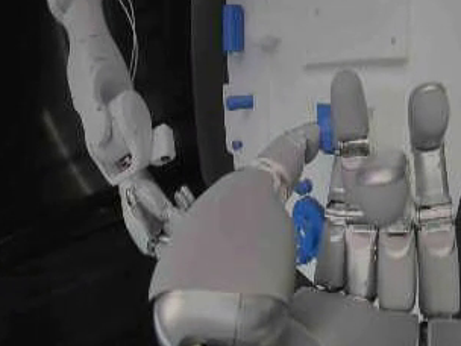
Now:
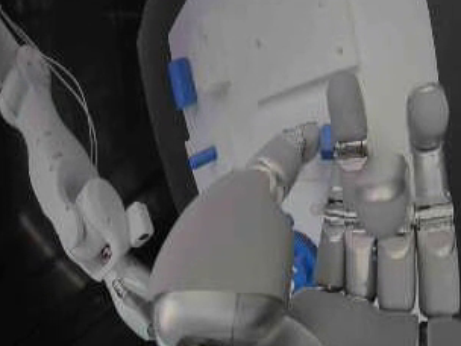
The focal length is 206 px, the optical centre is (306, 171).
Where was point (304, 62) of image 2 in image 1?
[357, 41]
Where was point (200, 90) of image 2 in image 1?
[249, 39]
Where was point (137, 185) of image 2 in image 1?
[164, 116]
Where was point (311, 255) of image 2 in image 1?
[319, 223]
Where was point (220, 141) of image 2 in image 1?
[259, 93]
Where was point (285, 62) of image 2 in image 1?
[339, 36]
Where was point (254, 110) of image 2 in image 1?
[299, 71]
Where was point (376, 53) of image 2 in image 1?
[425, 54]
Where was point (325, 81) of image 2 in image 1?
[373, 64]
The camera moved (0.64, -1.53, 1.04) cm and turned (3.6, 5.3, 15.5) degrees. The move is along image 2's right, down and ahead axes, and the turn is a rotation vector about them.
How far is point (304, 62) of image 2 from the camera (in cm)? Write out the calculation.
Same point in image 1: (357, 41)
Lens distortion: too large to triangulate
Estimated depth ~ 16.2 cm
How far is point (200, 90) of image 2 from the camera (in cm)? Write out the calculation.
Same point in image 1: (249, 39)
Lens distortion: too large to triangulate
Estimated depth ~ 28.2 cm
